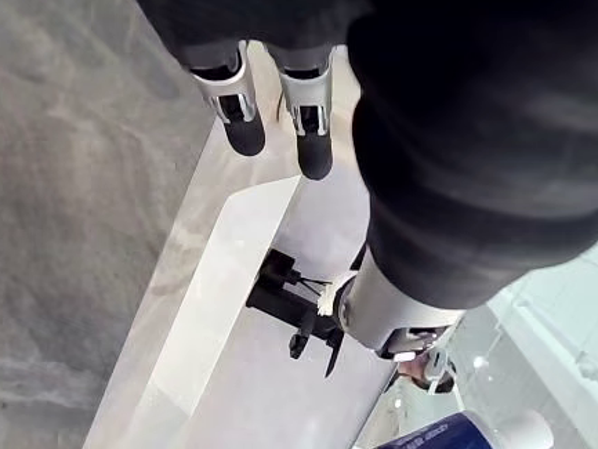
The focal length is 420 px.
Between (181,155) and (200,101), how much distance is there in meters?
0.030

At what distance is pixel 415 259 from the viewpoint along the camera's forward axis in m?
0.074

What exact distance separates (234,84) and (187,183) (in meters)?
0.112

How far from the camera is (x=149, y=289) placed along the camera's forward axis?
261mm

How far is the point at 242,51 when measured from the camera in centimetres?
12.3

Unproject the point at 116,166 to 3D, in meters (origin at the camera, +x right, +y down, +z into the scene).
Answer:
(-0.094, -0.030, 0.241)

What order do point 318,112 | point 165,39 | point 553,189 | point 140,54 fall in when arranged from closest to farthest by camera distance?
point 553,189
point 165,39
point 318,112
point 140,54

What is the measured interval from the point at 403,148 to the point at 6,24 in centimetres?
25.1

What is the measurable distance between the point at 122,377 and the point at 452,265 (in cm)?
27.9

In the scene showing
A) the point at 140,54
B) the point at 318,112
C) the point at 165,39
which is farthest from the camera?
the point at 140,54

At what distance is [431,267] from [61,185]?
23.1cm

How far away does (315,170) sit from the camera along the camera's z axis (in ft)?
0.558

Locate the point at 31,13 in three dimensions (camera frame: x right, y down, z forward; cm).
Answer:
(-13.0, -10.4, 23.1)

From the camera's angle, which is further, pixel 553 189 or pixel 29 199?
pixel 29 199

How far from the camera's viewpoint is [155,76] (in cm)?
22.7

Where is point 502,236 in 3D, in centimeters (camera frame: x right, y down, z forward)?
(2.9, 0.2, 5.6)

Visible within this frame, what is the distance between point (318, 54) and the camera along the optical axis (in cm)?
10.6

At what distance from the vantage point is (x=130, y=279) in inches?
10.05

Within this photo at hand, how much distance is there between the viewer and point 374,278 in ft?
0.288

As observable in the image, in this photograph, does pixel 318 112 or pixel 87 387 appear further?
pixel 87 387

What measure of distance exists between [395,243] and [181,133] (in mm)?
181

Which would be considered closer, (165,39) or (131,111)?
(165,39)

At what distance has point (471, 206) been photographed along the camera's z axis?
0.187 feet
